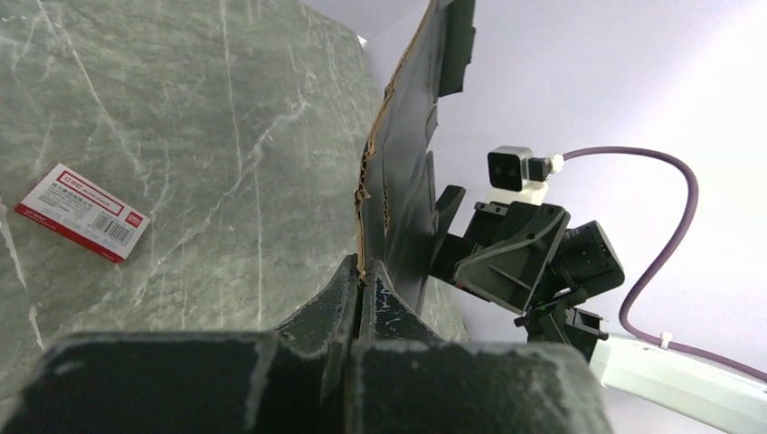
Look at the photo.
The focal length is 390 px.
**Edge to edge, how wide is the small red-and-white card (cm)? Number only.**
4.0

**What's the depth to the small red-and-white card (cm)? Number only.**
26.5

